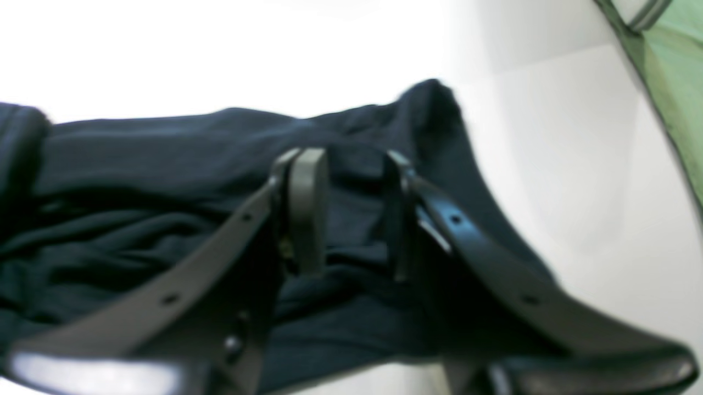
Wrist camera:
The depth of point [598, 41] exceeds that of point [544, 169] by 0.072 metres.
